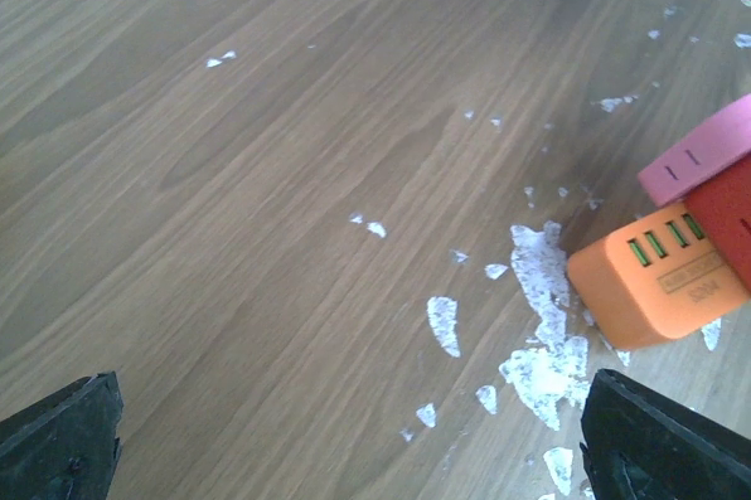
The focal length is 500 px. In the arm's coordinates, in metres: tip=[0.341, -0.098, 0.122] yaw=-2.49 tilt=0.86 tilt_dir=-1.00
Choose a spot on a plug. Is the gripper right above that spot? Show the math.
Plug: pixel (654, 280)
Spot straight below the gripper: (325, 425)
Error right in the image ≈ 0.132 m
Error up in the image ≈ 0.051 m
Image right, in the arm's axes = (cos(yaw), sin(yaw)) = (cos(-2.49), sin(-2.49)) = (-0.795, -0.606)
Image up, in the arm's axes = (-sin(yaw), cos(yaw)) = (0.606, -0.795)
Move = error right × image right + error up × image up = 0.132 × (-0.795, -0.606) + 0.051 × (0.606, -0.795) = (-0.074, -0.121) m
New position = tip + move = (0.341, -0.098) + (-0.074, -0.121) = (0.267, -0.219) m
Distance to move = √((-0.074)² + (-0.121)²) = 0.142 m
Lined up (within 0.02 m)? 0.142 ≥ 0.02, so no
